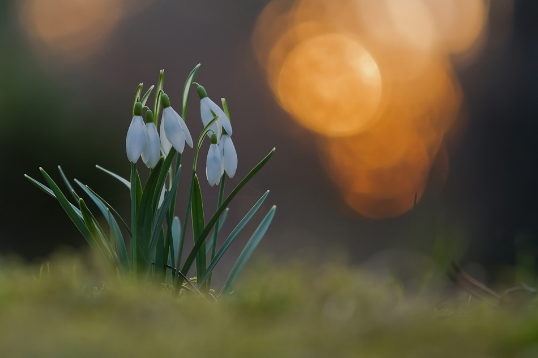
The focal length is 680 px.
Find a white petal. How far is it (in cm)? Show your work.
Position in the image: (173, 129)
Opposite edges: (165, 108), (181, 152)
Size in pixels = √((181 − 165)² + (152 − 108)²) = 47 px
Physical size ≈ 2.4 cm
Depth = focal length × physical size ÷ size in pixels = 680 × 2.4 ÷ 47 = 34.7 cm
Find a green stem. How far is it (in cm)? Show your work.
Position in the image: (217, 225)
Opposite edges: (208, 289), (223, 173)
Size in pixels = √((223 − 208)² + (289 − 173)²) = 117 px
Physical size ≈ 6.6 cm
Depth = focal length × physical size ÷ size in pixels = 680 × 6.6 ÷ 117 = 38.4 cm
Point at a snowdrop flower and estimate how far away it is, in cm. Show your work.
Position in the image: (173, 129)
Opposite edges: (163, 93), (179, 152)
Size in pixels = √((179 − 163)² + (152 − 93)²) = 61 px
Physical size ≈ 3.1 cm
Depth = focal length × physical size ÷ size in pixels = 680 × 3.1 ÷ 61 = 34.6 cm
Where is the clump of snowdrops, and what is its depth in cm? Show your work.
Position in the image: (159, 198)
Opposite edges: (144, 281), (198, 65)
Size in pixels = √((198 − 144)² + (281 − 65)²) = 223 px
Physical size ≈ 11.7 cm
Depth = focal length × physical size ÷ size in pixels = 680 × 11.7 ÷ 223 = 35.7 cm
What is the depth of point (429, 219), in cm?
24.9
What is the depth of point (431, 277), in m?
0.241
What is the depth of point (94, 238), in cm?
34.1
